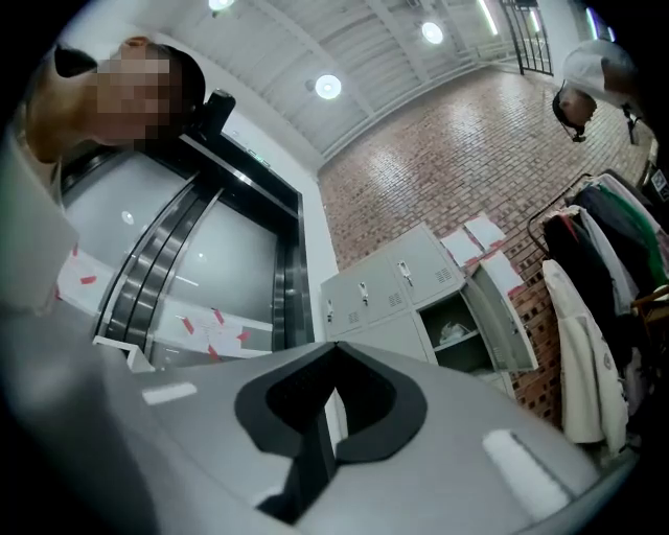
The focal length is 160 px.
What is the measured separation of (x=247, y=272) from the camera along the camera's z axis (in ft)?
3.527

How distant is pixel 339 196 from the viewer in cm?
240.7

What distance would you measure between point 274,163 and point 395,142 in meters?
1.924

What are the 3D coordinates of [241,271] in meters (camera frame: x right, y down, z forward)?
(-0.681, 0.047, 1.044)

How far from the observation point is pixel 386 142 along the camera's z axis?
86.71 inches

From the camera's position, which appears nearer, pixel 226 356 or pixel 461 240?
pixel 226 356

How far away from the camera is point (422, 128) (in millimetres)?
1771

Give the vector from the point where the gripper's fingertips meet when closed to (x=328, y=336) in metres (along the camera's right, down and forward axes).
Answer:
(-0.044, 0.446, 0.924)

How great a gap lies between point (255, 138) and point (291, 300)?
2807 millimetres

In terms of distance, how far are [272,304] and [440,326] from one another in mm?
1129

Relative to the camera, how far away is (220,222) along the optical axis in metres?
1.076

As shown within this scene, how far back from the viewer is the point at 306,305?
1073mm

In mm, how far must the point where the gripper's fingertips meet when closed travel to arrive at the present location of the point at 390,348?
809

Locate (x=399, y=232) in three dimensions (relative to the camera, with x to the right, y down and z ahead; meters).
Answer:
(0.620, -0.314, 1.460)

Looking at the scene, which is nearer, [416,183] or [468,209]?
[468,209]

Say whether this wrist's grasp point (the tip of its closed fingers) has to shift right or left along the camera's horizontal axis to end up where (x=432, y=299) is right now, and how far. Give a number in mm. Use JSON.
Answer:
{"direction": "right", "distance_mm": 495}

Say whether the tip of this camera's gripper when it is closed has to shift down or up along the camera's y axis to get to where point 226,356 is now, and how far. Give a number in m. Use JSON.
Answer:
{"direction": "down", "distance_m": 0.446}

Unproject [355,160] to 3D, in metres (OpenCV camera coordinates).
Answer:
(0.360, -1.897, 2.553)

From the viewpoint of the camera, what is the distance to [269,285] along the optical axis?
3.849 feet

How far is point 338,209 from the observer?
2276mm

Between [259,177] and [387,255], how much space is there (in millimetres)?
1696

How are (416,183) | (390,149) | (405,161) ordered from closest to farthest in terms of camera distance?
(416,183), (405,161), (390,149)

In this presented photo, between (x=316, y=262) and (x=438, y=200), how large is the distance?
1.334 meters

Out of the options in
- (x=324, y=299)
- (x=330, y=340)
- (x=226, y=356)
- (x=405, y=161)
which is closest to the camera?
(x=226, y=356)

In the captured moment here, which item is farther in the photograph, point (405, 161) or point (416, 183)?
point (405, 161)

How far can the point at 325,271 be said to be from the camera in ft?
5.142

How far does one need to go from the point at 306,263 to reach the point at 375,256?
0.583m
